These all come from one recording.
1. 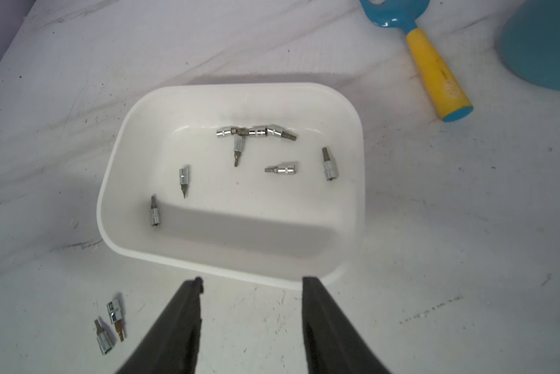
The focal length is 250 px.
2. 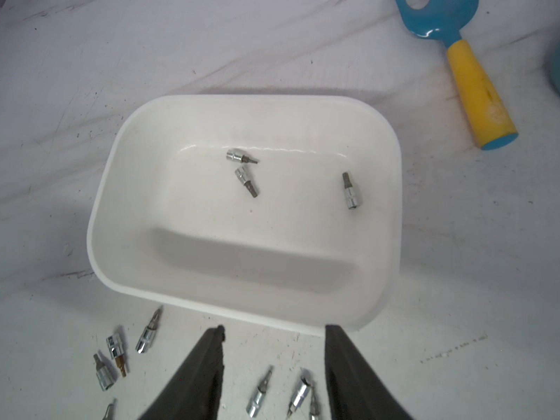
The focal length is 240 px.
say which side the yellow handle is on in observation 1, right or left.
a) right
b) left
a
